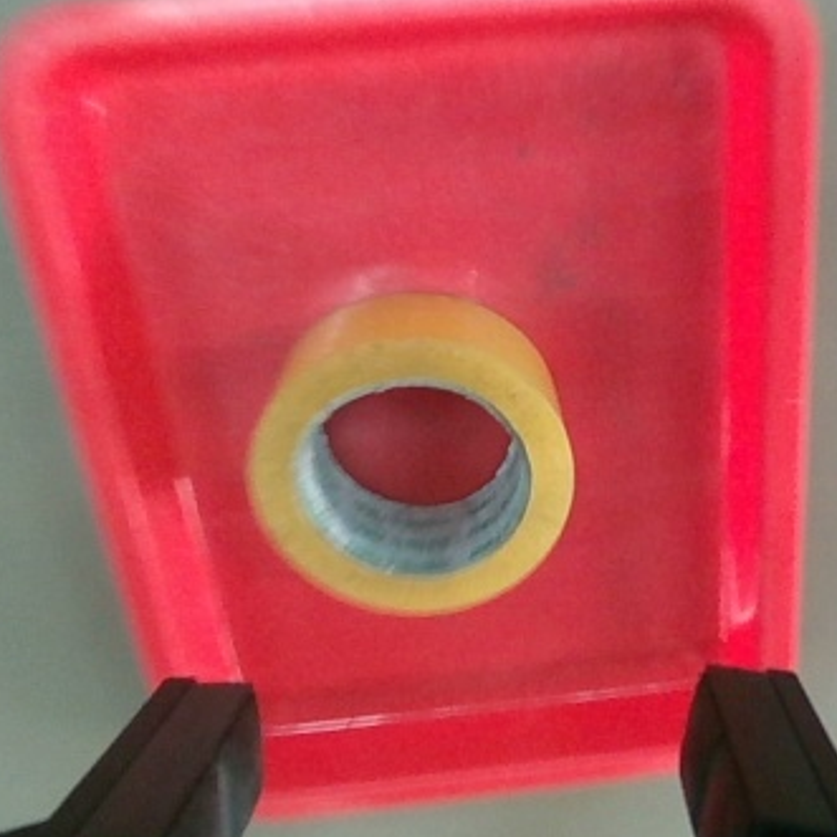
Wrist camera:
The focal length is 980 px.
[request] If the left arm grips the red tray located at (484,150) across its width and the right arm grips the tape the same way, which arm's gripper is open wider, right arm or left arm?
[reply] left arm
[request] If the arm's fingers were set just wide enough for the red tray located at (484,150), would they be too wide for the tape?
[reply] yes
